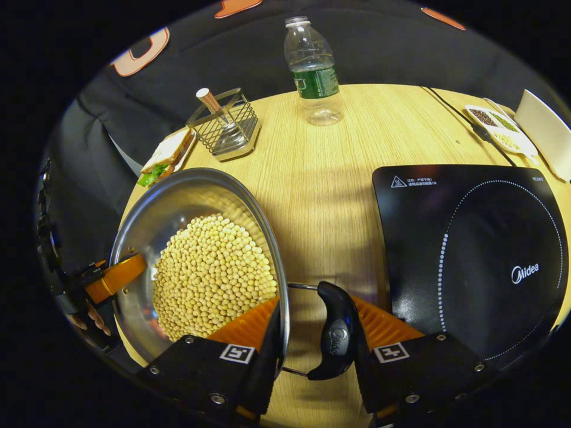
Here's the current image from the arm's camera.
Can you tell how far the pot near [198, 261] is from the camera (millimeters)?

197 millimeters or so.

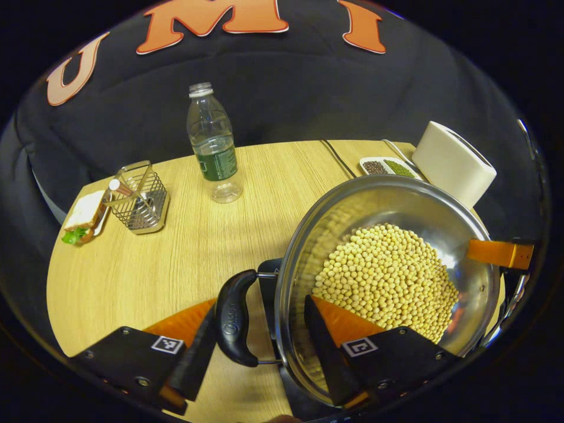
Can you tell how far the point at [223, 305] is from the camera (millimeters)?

114 millimeters or so.

